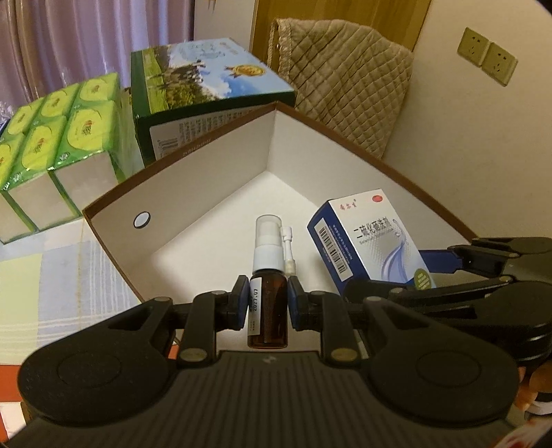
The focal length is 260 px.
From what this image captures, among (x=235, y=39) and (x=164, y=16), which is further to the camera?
(x=164, y=16)

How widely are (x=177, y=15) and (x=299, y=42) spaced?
892 mm

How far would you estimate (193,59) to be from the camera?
324 mm

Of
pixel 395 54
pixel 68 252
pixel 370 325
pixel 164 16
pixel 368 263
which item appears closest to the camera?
pixel 370 325

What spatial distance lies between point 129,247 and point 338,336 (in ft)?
0.746

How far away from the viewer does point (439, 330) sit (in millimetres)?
61

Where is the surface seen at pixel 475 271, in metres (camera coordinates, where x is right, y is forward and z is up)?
(0.145, 0.136, -0.036)

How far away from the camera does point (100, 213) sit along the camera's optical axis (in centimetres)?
17.4

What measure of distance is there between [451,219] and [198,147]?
26.1 centimetres

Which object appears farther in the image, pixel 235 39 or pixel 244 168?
pixel 235 39

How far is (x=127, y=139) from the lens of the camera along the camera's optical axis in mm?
302

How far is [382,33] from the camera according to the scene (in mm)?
484

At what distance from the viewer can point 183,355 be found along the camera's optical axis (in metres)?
0.061

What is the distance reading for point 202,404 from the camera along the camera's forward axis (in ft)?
0.142

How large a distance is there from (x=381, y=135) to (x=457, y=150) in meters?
0.235

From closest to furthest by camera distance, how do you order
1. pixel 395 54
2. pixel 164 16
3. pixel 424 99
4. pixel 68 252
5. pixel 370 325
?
pixel 370 325, pixel 68 252, pixel 395 54, pixel 424 99, pixel 164 16

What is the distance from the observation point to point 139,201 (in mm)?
207

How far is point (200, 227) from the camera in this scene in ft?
0.982

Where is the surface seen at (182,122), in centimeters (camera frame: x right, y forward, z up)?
(-9.7, 25.9, 10.8)

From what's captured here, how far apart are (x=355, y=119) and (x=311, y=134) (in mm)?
399

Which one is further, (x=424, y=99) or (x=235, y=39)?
(x=424, y=99)

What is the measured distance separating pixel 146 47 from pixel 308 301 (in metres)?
1.279

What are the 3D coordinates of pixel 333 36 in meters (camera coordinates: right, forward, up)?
(0.129, 0.420, 0.379)
